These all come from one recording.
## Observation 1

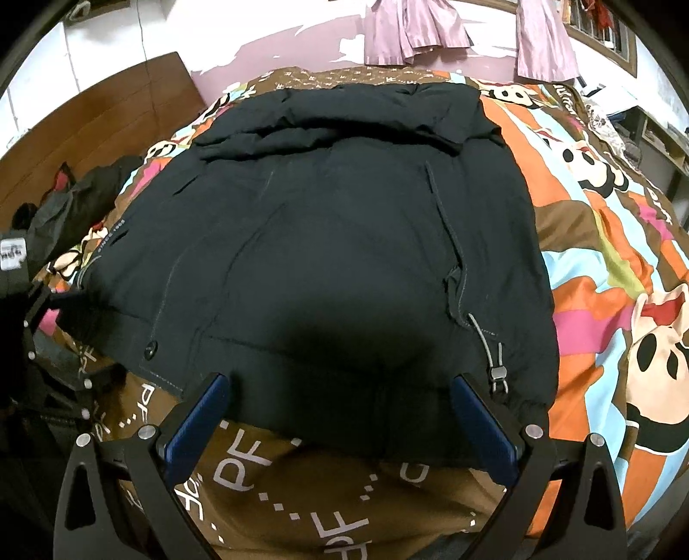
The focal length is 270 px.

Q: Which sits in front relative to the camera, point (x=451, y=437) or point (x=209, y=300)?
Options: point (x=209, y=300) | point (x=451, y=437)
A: point (x=451, y=437)
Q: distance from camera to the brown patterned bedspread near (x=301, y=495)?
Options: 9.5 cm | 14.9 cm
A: 9.5 cm
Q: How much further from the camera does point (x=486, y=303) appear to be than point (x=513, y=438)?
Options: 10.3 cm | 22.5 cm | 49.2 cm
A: 10.3 cm
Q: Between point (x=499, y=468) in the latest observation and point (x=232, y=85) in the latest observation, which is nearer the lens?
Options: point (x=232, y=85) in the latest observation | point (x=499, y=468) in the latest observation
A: point (x=499, y=468) in the latest observation
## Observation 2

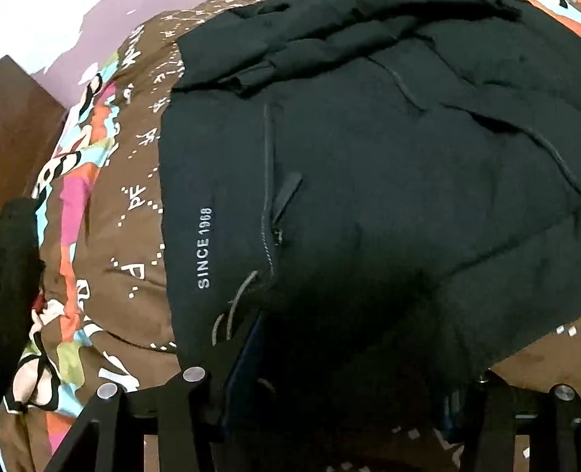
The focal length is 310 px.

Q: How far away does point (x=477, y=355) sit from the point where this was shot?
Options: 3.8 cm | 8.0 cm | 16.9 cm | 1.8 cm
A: 8.0 cm
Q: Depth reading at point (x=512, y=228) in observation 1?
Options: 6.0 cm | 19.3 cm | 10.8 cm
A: 19.3 cm
